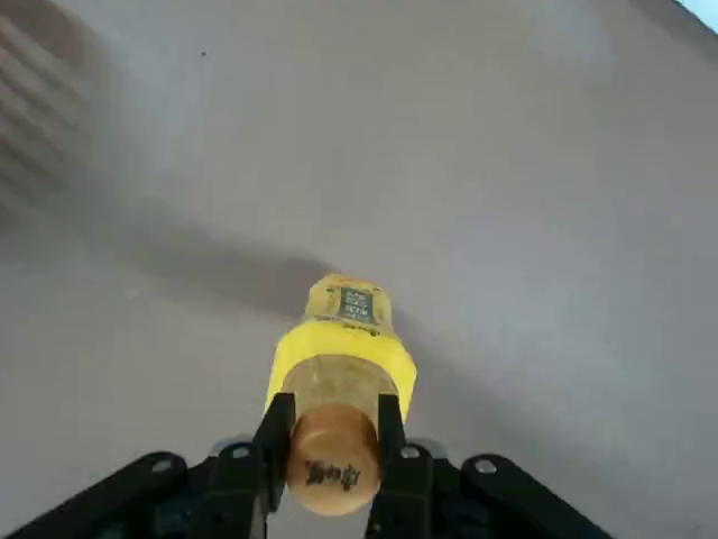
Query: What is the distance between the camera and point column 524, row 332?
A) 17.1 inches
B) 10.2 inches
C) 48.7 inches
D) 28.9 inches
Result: A
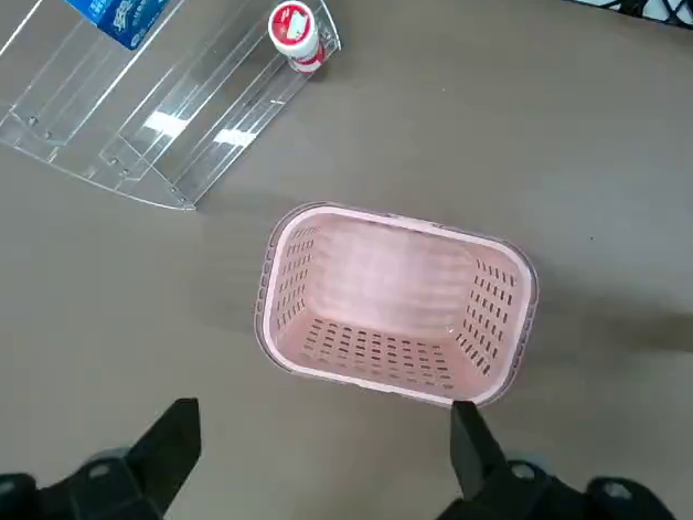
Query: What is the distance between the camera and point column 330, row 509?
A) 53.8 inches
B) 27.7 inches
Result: B
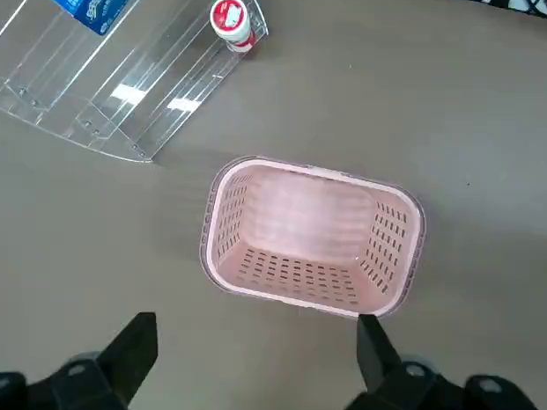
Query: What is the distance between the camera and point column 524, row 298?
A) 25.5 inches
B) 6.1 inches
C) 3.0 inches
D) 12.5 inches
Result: A
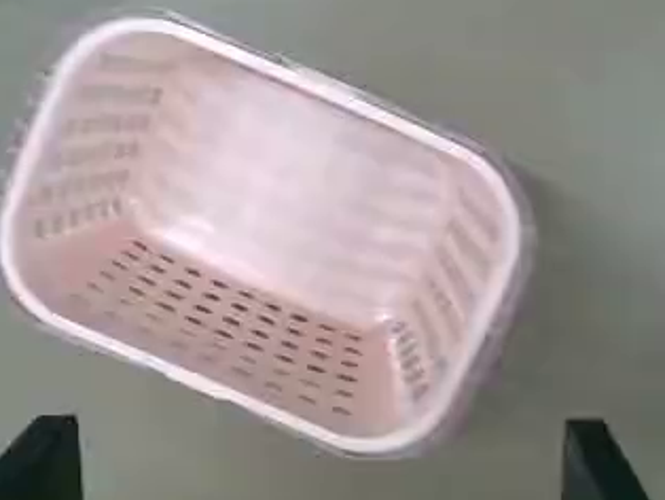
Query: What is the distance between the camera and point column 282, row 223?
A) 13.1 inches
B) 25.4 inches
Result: B
